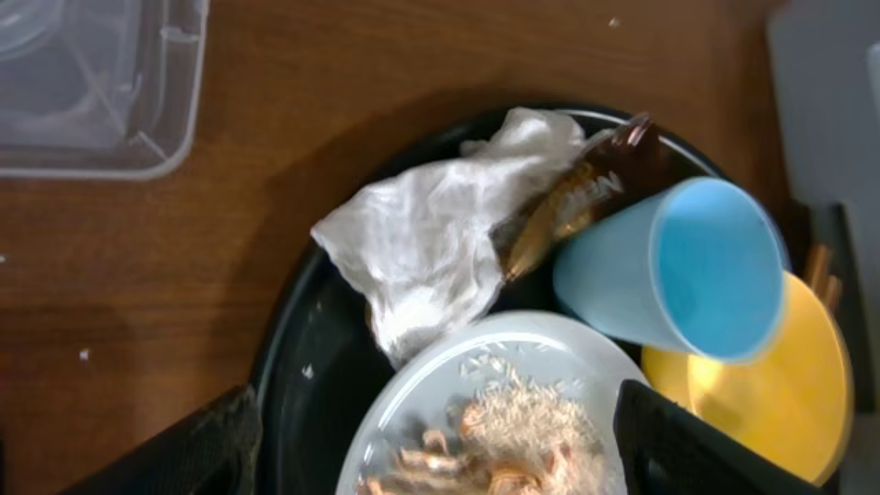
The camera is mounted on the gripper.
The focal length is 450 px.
Operator: If this photo were flipped horizontally, would the blue cup appear on the right or left side of the gripper? Format: JSON
Robot: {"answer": "left"}
Operator: If a wipe transition reveals the image starting from the right edge, is the gripper revealed after or before the blue cup? Format: JSON
Robot: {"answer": "after"}
